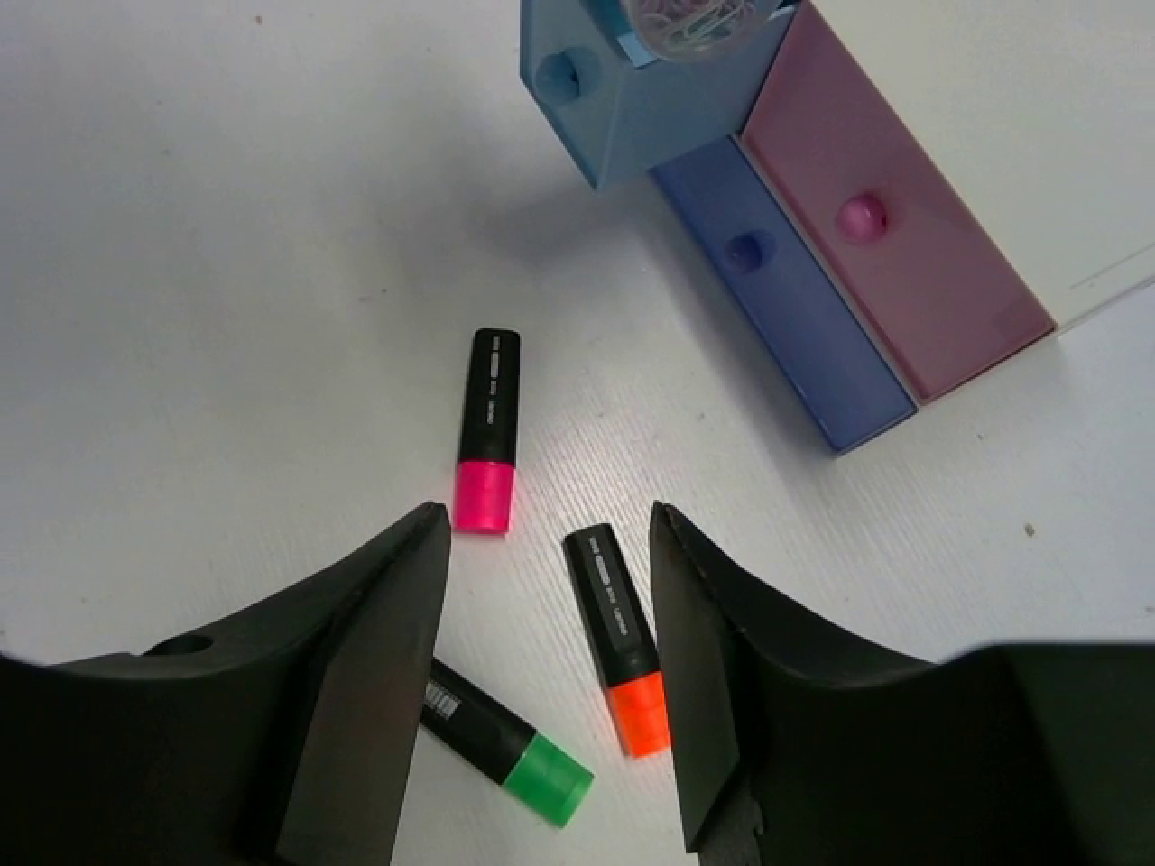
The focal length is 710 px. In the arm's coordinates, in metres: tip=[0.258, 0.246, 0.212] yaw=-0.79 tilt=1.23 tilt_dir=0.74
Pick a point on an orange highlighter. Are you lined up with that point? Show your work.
Orange highlighter: pixel (618, 635)
Going straight down, the gripper lands at: (515, 618)
Offset right in the picture ≈ 0.046 m
Offset up in the picture ≈ -0.009 m
Picture right, in the arm's axes = (cos(yaw), sin(yaw)) = (cos(-0.79), sin(-0.79)) = (0.704, -0.710)
Picture up, in the arm's axes = (-sin(yaw), cos(yaw)) = (0.710, 0.704)
Move = offset right × picture right + offset up × picture up = 0.046 × (0.704, -0.710) + (-0.009) × (0.710, 0.704) = (0.026, -0.039) m
New position = tip + move = (0.258, 0.246) + (0.026, -0.039) = (0.284, 0.207) m
Distance to move = √(0.026² + (-0.039)²) = 0.047 m
Lined up (within 0.02 m)? 0.047 ≥ 0.02, so no
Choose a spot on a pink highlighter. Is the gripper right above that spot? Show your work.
Pink highlighter: pixel (484, 433)
Going straight down, the gripper lands at: (515, 618)
Offset right in the picture ≈ -0.019 m
Offset up in the picture ≈ 0.085 m
Picture right, in the arm's axes = (cos(yaw), sin(yaw)) = (cos(-0.79), sin(-0.79)) = (0.704, -0.710)
Picture up, in the arm's axes = (-sin(yaw), cos(yaw)) = (0.710, 0.704)
Move = offset right × picture right + offset up × picture up = -0.019 × (0.704, -0.710) + 0.085 × (0.710, 0.704) = (0.047, 0.073) m
New position = tip + move = (0.258, 0.246) + (0.047, 0.073) = (0.305, 0.319) m
Distance to move = √(0.047² + 0.073²) = 0.087 m
Lined up (within 0.02 m)? 0.087 ≥ 0.02, so no
